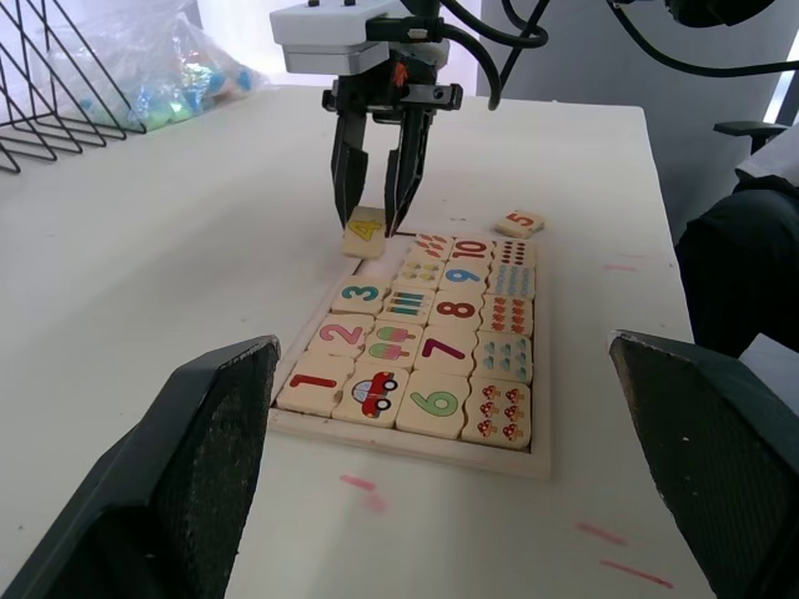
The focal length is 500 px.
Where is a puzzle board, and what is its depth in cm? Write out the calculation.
Location: (428, 361)
Opposite edges: (309, 320), (548, 362)
Size in the image = sqrt((548 - 309)^2 + (362 - 320)^2) = 243 px
Real size: about 12.9 cm
Depth = focal length * real size / size in the image = 500 * 12.9 / 243 = 26.5 cm
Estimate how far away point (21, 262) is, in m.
0.336
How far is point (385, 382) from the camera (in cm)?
23.2
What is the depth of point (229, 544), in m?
0.073
